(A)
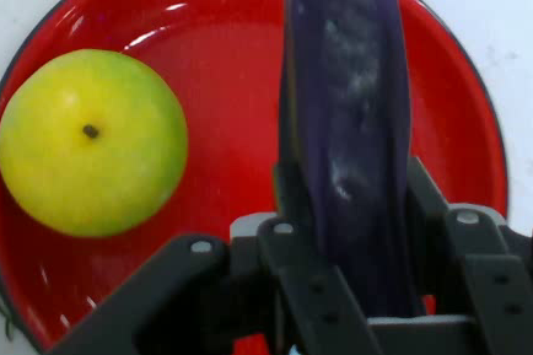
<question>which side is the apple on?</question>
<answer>left</answer>
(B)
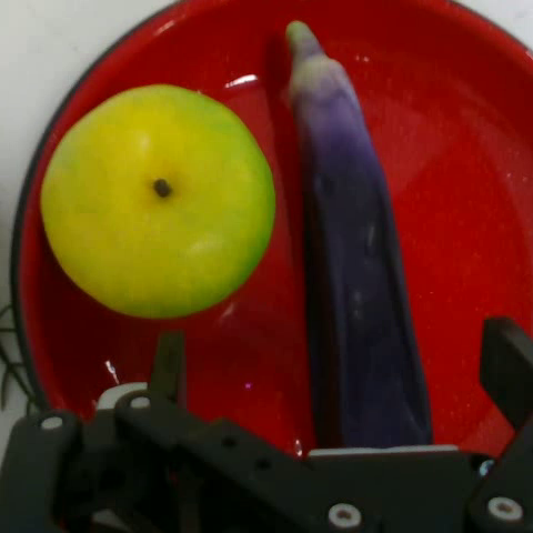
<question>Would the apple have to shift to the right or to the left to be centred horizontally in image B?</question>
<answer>right</answer>
